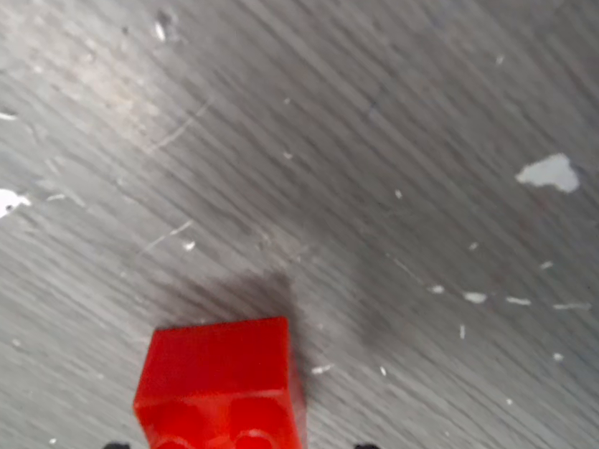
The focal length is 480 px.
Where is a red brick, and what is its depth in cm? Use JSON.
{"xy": [223, 384], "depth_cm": 9.5}
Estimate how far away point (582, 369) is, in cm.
10.8
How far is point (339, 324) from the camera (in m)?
0.11
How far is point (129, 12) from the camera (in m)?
0.08
